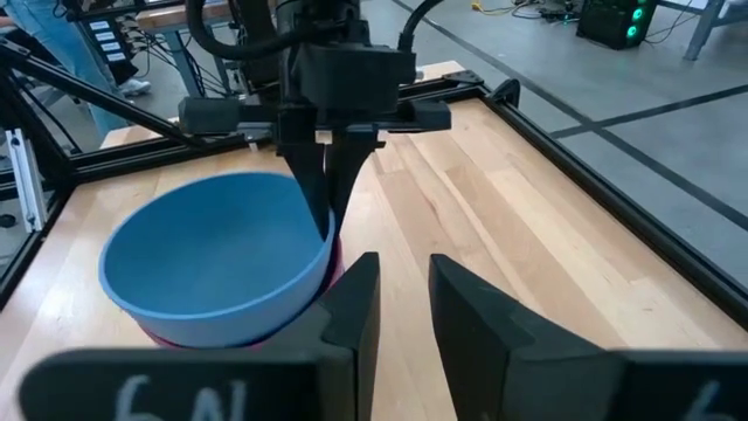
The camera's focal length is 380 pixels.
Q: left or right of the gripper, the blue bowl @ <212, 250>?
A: Left
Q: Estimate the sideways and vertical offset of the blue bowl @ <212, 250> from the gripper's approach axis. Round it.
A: 0.14 m left, then 0.09 m down
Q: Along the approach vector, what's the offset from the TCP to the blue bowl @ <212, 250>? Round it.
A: 0.19 m
